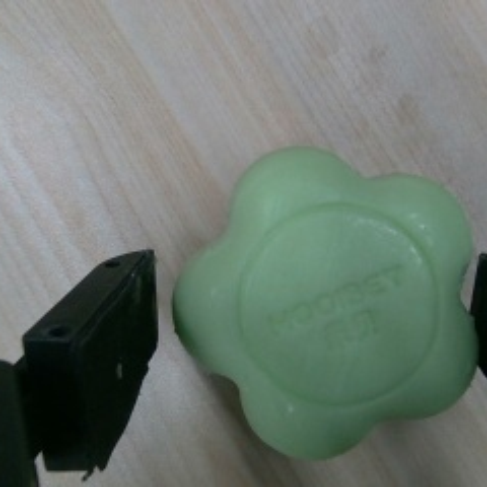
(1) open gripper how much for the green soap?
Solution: roughly 5.8 centimetres
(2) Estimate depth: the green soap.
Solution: roughly 8.5 centimetres
